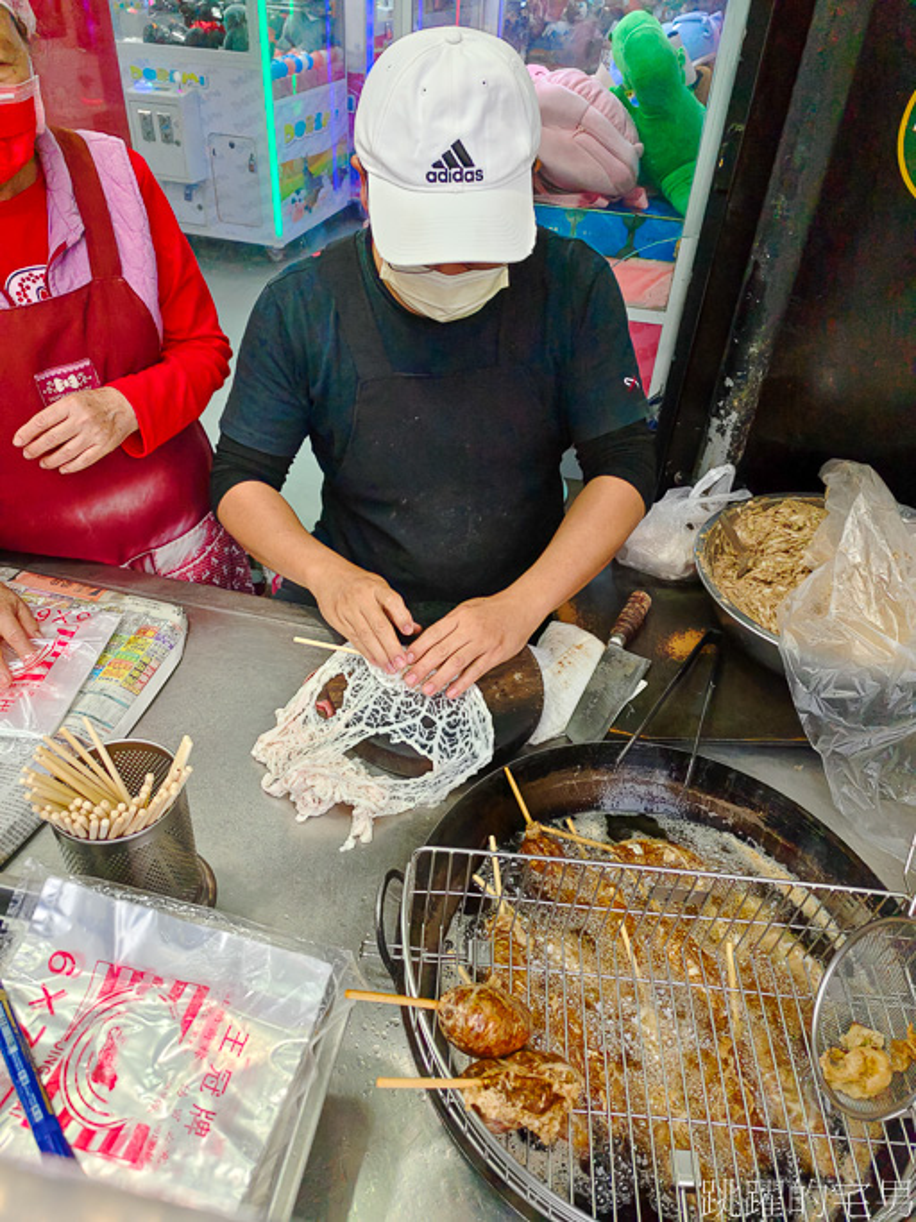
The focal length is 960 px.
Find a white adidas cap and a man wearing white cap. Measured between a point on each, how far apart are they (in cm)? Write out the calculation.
White adidas cap: pixel (449, 149), depth: about 89.6 cm
Man wearing white cap: pixel (439, 381), depth: about 112.2 cm
Difference in the image plane: about 16.4 cm
Depth difference = 112.2 - 89.6 = 22.6 cm
Distance = sqrt(difference in the image plane^2 + depth difference^2) = sqrt(16.4^2 + 22.6^2) = 27.9 cm
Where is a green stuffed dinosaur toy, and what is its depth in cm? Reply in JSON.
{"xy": [659, 106], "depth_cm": 164.9}
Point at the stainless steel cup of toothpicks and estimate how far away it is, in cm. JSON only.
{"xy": [120, 813], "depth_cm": 72.3}
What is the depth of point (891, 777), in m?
1.000
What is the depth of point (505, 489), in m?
1.187
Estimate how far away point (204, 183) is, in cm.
232.4
